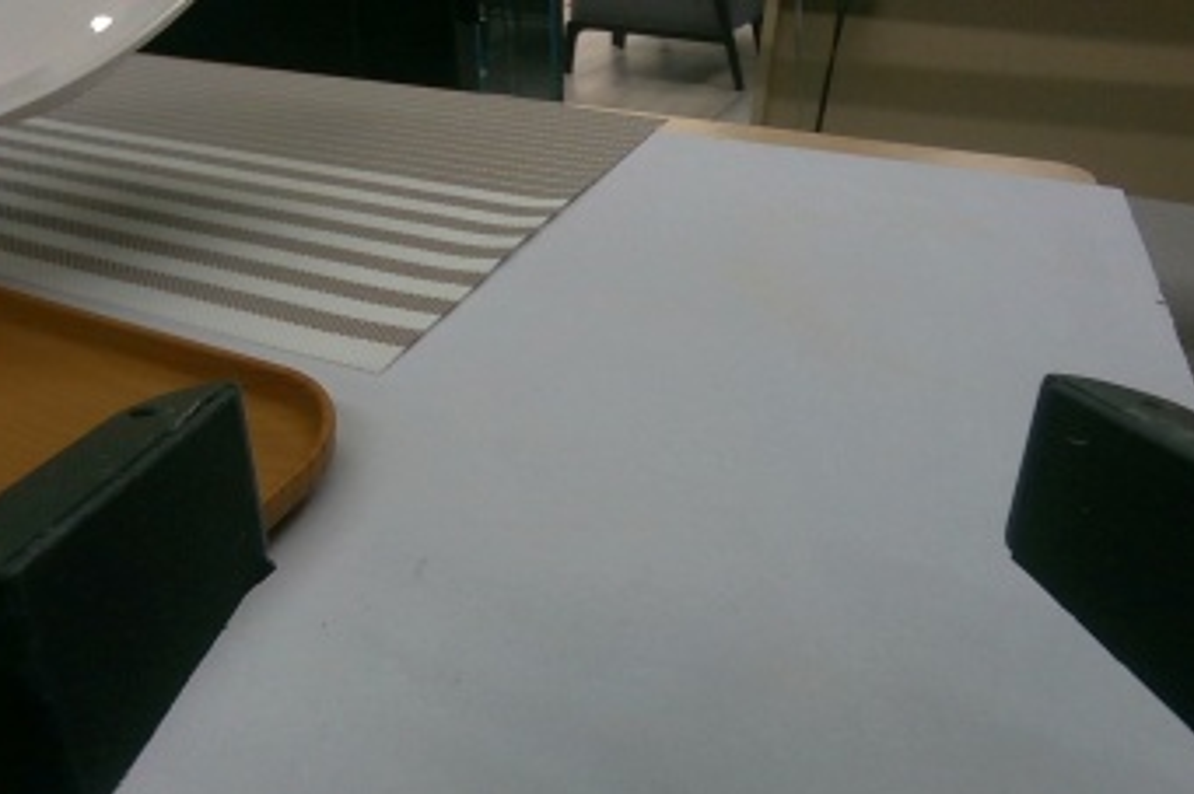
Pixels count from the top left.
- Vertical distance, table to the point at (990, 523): 0 millimeters
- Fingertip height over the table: 60 millimeters
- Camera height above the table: 133 millimeters
